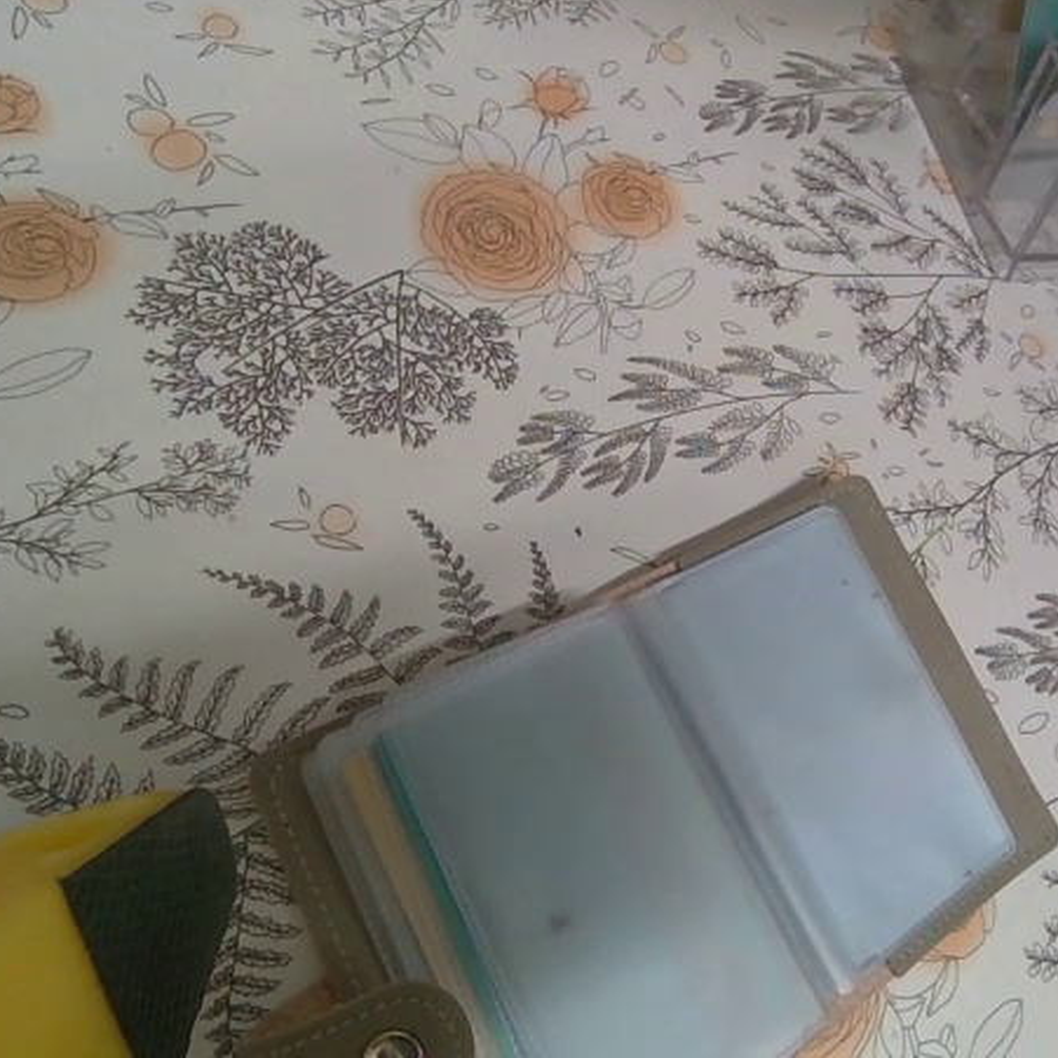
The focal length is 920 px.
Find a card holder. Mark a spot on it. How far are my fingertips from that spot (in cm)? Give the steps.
Where the fingertips would meet: at (670, 830), depth ~ 9.4 cm
Card holder: at (700, 683), depth ~ 20.1 cm
Forward = object depth - fingertip depth = 20.1 - 9.4 = 10.7 cm
Right of the fingertips ~ 0.9 cm
Down from the fingertips ~ 0.7 cm
Straight-line distance = sqrt(forward**2 + right**2 + down**2) = sqrt(10.7**2 + 0.9**2 + 0.7**2) = 10.8 cm
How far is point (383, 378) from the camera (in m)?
0.21
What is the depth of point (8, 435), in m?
0.18
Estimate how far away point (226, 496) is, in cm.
19.3
